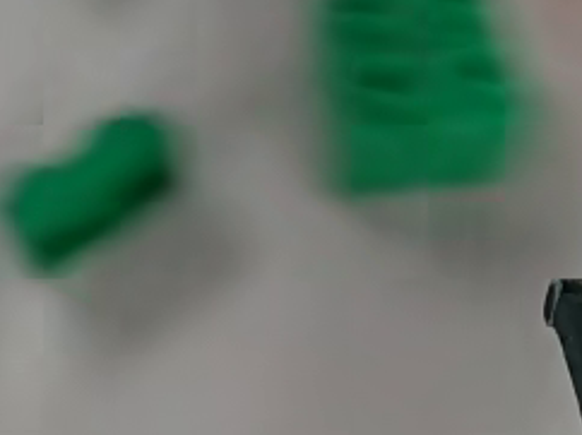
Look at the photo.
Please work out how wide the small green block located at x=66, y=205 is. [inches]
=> That'd be about 0.6 in.
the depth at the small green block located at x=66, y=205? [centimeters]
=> I'd estimate 16.1 cm.
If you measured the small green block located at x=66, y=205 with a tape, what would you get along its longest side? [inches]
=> It comes to about 1.3 in.
